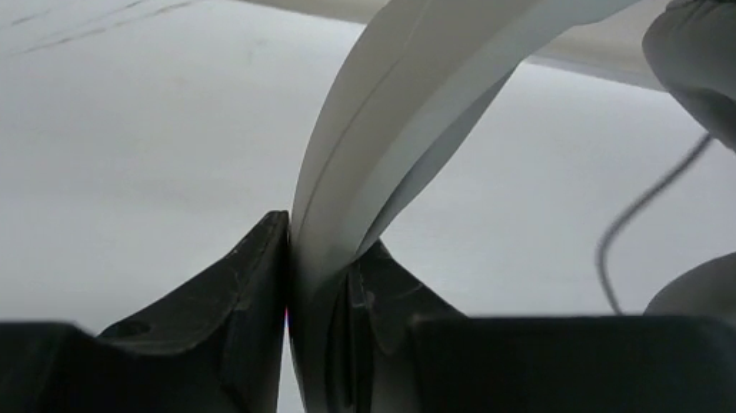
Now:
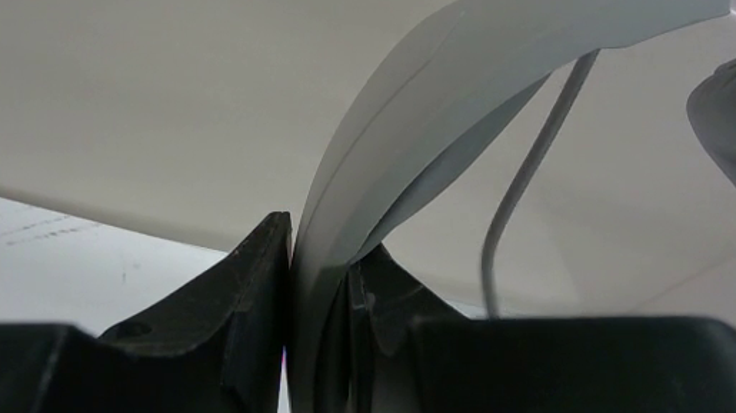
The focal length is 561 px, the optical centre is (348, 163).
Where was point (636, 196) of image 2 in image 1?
out of view
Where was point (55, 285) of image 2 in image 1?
[177, 69]
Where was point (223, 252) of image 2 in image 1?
[351, 23]
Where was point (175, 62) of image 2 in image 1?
out of view
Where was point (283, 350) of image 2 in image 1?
on the gripper
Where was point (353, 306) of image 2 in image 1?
on the gripper
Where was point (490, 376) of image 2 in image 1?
on the gripper
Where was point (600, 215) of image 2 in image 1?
out of view
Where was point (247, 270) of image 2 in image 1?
on the gripper
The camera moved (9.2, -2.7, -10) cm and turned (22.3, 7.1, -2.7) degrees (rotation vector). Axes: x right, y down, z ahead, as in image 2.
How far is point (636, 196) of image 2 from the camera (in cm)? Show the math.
Match in image 1: out of view, so can't triangulate
Estimated depth ≈ 72.6 cm
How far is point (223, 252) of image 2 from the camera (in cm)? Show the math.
Match in image 1: (351, 23)
Lens distortion: small
Corrected for the turn = (351, 23) rotated by (-22.3, -7.1, 2.7) degrees = (282, 243)
Parallax in x = 282 − 223 = 59 px
Pixels from centre = 282 − 348 = -66 px
Depth = (focal length × move right − pixels from centre × move ahead) ÷ parallax = (561 × 9.2 − (-66) × (-10)) ÷ 59 = (5161.2 − 660) ÷ 59 = 4501.2 ÷ 59 = 76.3 cm
